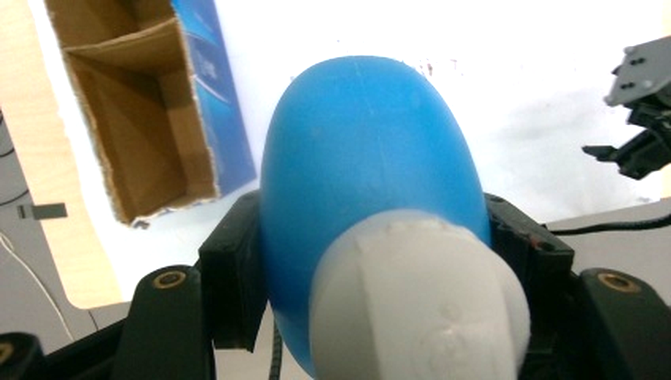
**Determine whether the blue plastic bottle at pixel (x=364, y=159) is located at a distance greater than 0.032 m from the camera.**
yes

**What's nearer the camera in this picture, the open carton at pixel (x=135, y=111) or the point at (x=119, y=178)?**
the point at (x=119, y=178)

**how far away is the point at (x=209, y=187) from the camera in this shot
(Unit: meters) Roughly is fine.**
0.46 m

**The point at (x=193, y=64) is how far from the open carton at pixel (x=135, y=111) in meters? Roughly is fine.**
0.13 m

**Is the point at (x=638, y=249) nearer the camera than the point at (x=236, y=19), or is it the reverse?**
the point at (x=236, y=19)

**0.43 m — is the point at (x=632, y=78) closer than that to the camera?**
yes

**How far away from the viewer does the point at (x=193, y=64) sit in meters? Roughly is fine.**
0.29 m

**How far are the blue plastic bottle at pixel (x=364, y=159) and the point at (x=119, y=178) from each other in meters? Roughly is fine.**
0.31 m

